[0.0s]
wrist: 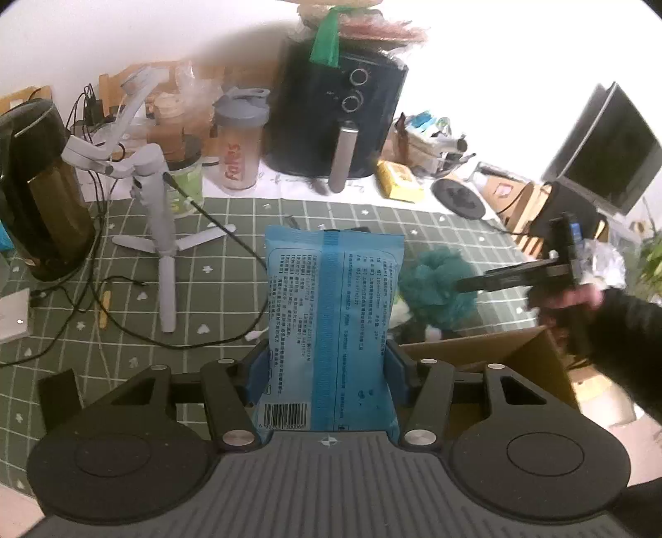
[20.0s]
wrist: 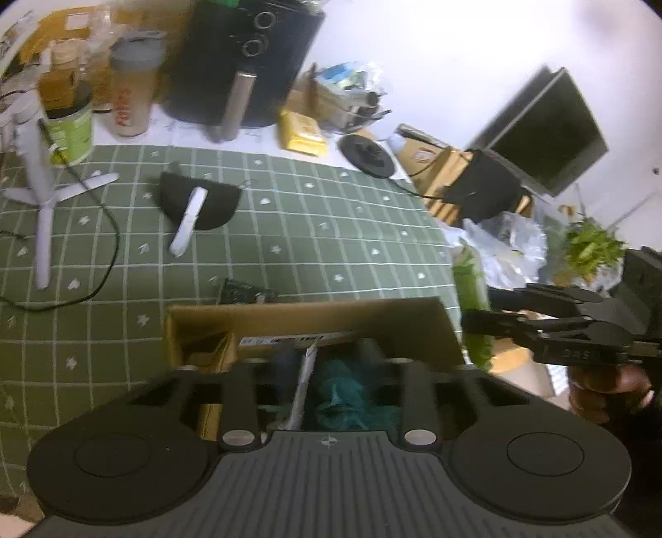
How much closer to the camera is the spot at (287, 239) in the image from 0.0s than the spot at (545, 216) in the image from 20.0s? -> 83.6 centimeters
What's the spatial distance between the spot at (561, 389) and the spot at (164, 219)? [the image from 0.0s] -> 53.0 centimeters
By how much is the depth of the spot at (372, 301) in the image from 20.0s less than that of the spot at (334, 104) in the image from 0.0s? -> 22.4 centimeters
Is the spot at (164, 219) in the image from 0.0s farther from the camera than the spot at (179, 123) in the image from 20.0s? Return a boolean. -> false
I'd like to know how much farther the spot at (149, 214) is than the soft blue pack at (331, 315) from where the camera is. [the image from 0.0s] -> 19.8 centimeters
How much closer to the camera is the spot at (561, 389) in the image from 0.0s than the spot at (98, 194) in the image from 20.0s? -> 9.3 centimeters
